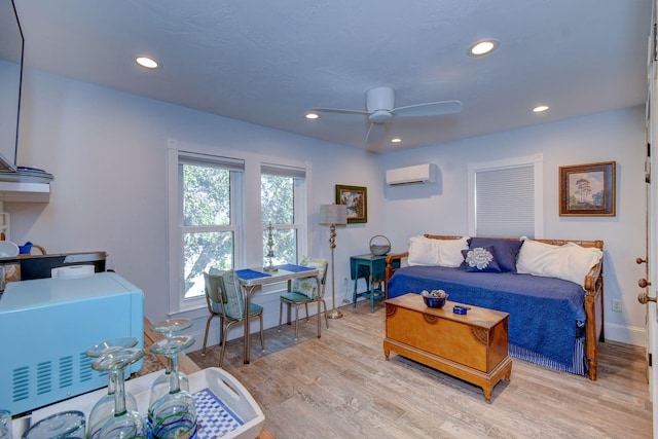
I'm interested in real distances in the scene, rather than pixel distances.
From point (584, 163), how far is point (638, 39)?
5.74 feet

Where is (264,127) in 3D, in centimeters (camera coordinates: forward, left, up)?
(361, 75, 107)

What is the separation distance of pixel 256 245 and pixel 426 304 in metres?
1.93

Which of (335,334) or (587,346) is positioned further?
(335,334)

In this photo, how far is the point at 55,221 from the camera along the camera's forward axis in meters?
2.32

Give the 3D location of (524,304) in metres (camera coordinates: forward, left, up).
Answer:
(2.73, -1.74, -0.76)

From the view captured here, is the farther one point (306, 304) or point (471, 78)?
point (306, 304)

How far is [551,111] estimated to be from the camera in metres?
3.15

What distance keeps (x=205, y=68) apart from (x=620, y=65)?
9.77ft

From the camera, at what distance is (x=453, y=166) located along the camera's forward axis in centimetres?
434

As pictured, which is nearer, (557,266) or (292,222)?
(557,266)

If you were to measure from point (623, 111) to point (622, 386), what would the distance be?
2568mm

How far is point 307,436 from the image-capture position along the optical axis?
6.17 feet

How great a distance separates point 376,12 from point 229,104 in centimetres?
174

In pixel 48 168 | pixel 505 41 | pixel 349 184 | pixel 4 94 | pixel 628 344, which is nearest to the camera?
pixel 4 94

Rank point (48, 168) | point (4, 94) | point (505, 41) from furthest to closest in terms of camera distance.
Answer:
point (48, 168) → point (505, 41) → point (4, 94)

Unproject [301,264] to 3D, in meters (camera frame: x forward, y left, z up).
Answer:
(3.78, 0.33, -0.56)

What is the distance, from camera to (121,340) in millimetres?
793

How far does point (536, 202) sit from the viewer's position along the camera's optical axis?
11.9 ft

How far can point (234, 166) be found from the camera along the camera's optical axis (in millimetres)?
3381

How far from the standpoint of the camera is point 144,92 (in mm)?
2639

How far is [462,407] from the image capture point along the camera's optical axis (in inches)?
83.4

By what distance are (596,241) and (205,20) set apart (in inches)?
157
